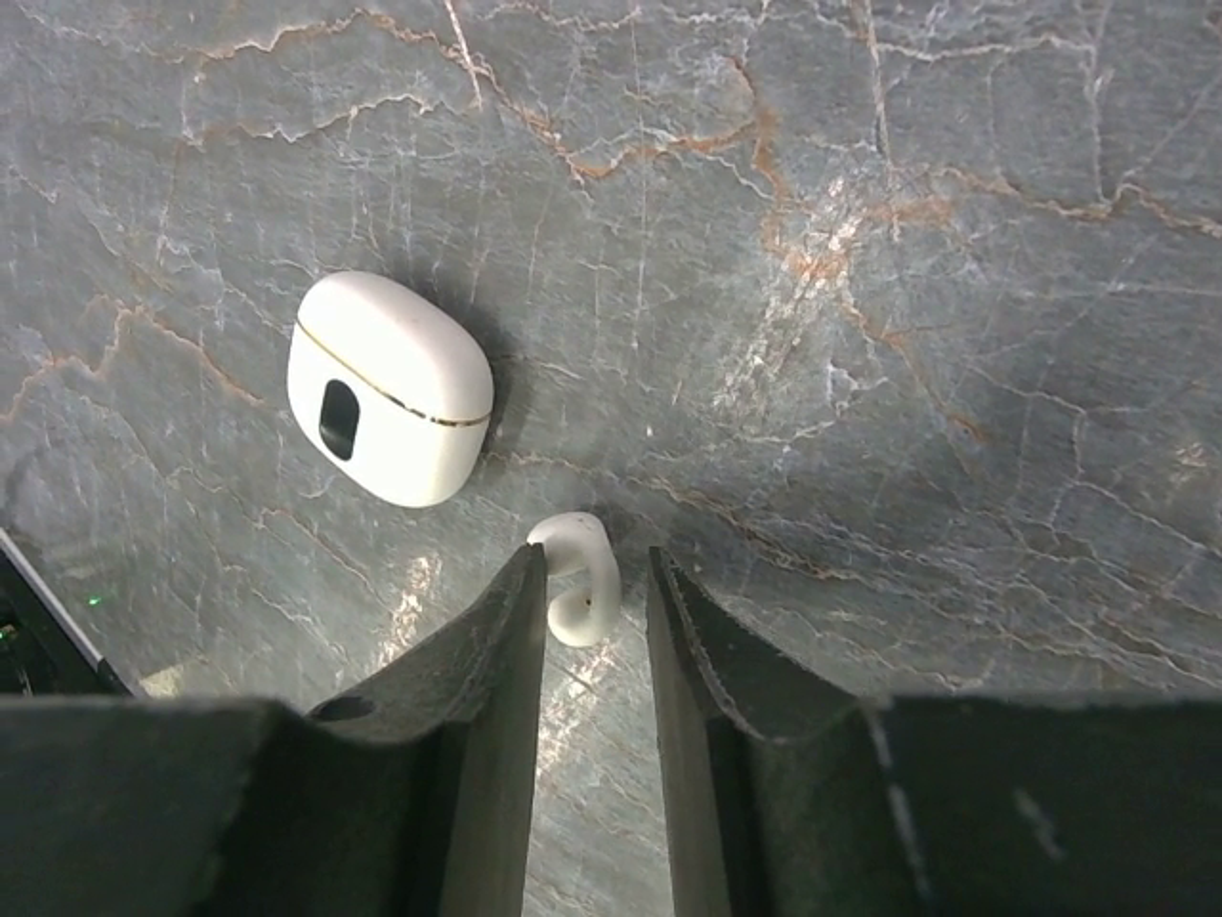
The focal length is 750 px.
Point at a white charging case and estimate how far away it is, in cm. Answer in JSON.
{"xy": [388, 377], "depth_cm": 15.3}
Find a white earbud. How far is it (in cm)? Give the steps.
Pixel: (583, 612)
Endpoints: (562, 514), (595, 641)
Apparent size = √((595 − 562)² + (641 − 514)²) = 131 px
True size ≈ 2.9 cm
Depth = focal length × true size ÷ apparent size = 750 × 2.9 ÷ 131 = 16.6 cm
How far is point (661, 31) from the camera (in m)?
0.13
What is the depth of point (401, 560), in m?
0.20
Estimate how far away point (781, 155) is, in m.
0.12
